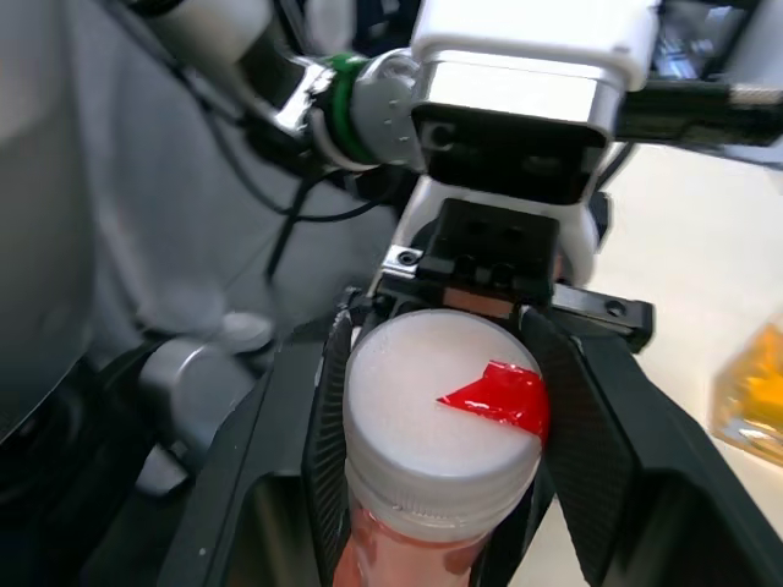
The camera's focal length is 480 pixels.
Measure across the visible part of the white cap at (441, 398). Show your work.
Physical size ≈ 4.2 cm
Opposite edges: (438, 311), (446, 541)
Size in pixels = √((446 − 438)² + (541 − 311)²) = 230 px
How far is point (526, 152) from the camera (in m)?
0.10
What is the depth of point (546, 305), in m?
0.12
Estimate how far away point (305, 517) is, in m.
0.06
